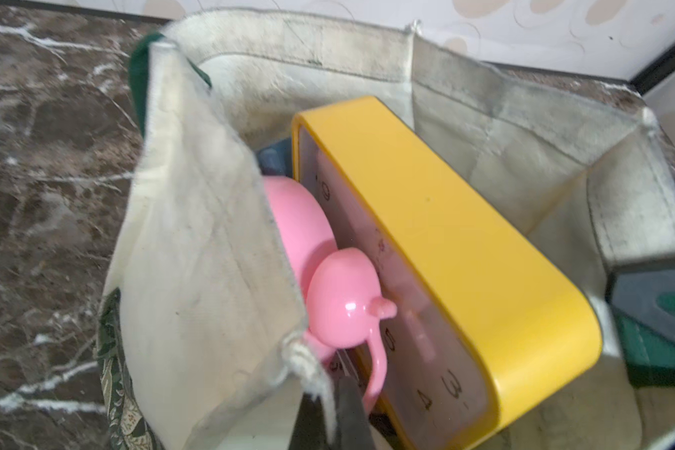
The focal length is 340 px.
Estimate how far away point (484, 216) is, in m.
0.138
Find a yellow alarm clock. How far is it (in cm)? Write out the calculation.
Position in the image: (450, 240)
Edge pixels: (343, 103), (519, 416)
Span in the image = √((519 − 343)² + (416 − 103)²) = 359 px
True span ≈ 14.0 cm
Distance = focal length × true span / span in the image = 340 × 14.0 / 359 = 13.3 cm
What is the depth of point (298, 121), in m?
0.170
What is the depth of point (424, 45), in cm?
18.8
